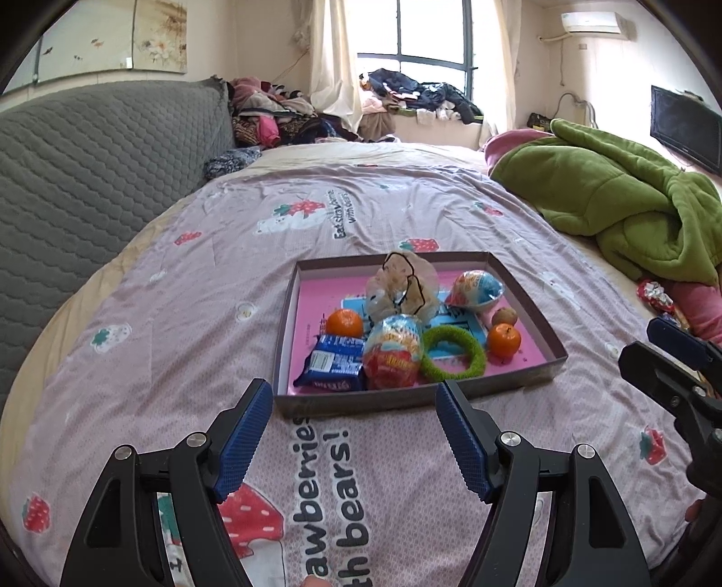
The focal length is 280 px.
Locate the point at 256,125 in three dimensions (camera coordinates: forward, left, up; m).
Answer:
(1.423, 0.641, 1.183)

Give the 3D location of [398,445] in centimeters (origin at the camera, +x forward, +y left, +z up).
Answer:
(21.3, -3.5, -11.3)

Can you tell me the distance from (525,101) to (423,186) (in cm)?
280.8

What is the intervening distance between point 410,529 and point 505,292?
1.054 feet

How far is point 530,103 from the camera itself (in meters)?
1.96

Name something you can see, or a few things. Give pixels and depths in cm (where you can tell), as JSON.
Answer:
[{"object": "small brown fruit", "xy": [504, 316], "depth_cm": 28.7}, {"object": "green fuzzy ring", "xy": [453, 355]}, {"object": "grey quilted headboard", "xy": [90, 180]}, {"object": "crumpled clear bag", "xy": [401, 284]}, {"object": "blue cookie packet", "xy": [334, 365], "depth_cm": 25.3}, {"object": "shallow box", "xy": [532, 345], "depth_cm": 28.3}]

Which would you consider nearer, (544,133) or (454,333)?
(454,333)

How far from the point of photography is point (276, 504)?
17.1 cm

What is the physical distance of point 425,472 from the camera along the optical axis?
0.616 ft

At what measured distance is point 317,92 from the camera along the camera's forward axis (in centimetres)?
183.0

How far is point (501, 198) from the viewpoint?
2.070 ft

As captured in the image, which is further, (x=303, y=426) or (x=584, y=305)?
(x=584, y=305)

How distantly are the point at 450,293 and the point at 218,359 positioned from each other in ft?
0.95

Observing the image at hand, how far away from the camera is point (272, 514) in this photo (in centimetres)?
16.4

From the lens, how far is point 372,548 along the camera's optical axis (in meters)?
0.15

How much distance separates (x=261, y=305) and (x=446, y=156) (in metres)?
1.22

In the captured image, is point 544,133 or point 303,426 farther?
point 544,133

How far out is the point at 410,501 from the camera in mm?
172
